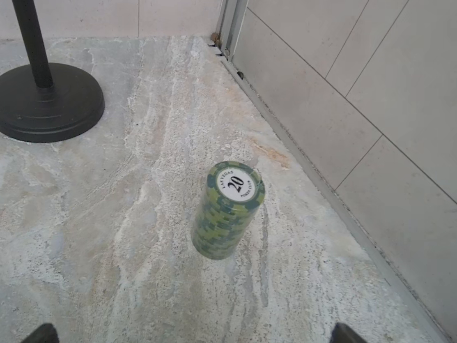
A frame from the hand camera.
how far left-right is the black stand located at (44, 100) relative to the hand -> 14.7 centimeters to the left, more or less.
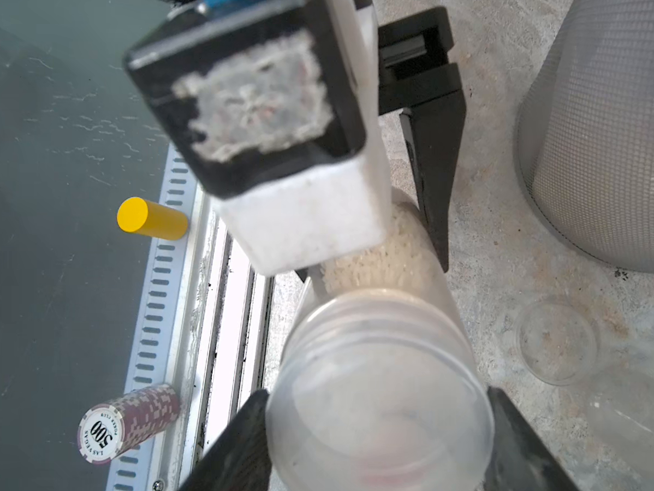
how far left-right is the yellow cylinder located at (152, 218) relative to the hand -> 20.2 centimeters to the left, more or less.
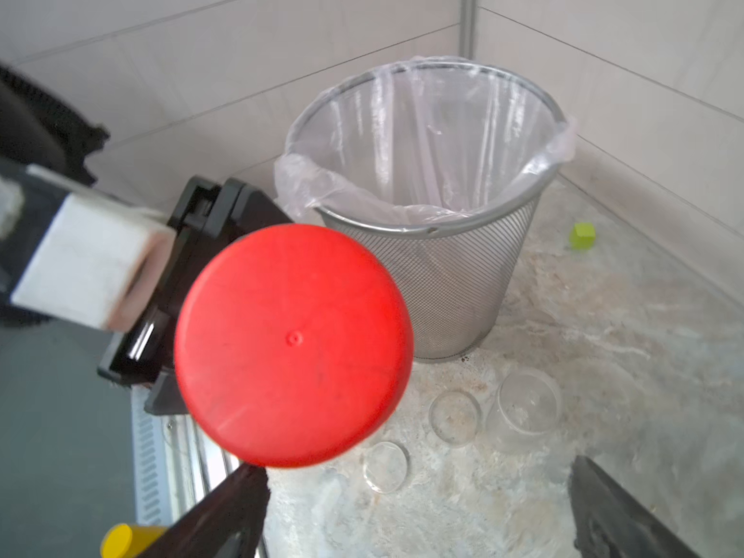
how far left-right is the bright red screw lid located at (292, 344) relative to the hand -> 3.2 centimeters to the left, more or less.
